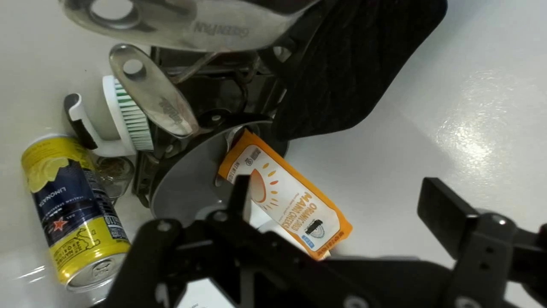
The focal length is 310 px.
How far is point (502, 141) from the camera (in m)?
0.394
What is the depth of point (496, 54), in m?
0.371
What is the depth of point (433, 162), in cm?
45.9
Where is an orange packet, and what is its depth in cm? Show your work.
Pixel: (286, 196)
Edge pixels: (231, 147), (337, 244)
Size in the image = sqrt((337 - 231)^2 + (244 - 147)^2) = 144 px
True size ≈ 18.9 cm
Distance from the camera = focal length * true size / size in the image = 310 * 18.9 / 144 = 40.7 cm
